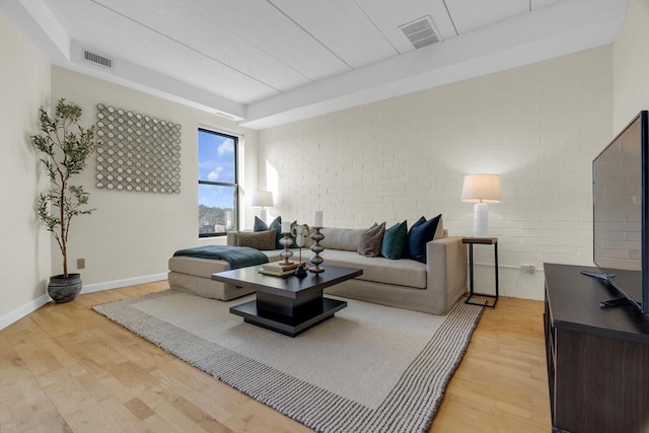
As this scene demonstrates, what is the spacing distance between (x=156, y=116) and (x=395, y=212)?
11.4 feet

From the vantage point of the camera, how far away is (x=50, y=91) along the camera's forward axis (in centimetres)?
311

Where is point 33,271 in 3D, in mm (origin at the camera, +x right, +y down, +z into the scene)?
(-2785, 525, 2814)

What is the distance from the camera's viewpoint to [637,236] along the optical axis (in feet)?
3.62

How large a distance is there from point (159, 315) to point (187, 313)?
0.22m

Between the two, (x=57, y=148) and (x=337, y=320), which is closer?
(x=337, y=320)

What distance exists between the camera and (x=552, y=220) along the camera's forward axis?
9.57 ft

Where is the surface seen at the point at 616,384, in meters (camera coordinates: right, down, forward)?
(1.03, 0.60, 1.04)

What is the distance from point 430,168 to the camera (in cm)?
361

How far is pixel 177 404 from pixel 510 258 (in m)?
3.22

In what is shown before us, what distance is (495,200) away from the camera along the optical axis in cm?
290

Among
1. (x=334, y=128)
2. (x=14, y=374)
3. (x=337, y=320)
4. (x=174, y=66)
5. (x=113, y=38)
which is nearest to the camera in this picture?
(x=14, y=374)

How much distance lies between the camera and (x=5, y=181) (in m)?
2.40

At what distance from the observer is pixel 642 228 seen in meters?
1.04

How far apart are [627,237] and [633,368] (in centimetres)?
53

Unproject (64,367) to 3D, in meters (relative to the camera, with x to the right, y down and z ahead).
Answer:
(-1.53, 0.89, 1.72)

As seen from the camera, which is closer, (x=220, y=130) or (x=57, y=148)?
(x=57, y=148)

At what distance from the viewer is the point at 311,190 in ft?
15.4

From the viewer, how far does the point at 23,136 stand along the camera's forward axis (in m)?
2.64

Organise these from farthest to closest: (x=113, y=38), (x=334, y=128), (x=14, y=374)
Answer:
1. (x=334, y=128)
2. (x=113, y=38)
3. (x=14, y=374)

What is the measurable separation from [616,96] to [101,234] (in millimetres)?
5418

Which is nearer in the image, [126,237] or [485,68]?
[485,68]

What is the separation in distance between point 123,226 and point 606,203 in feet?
14.9
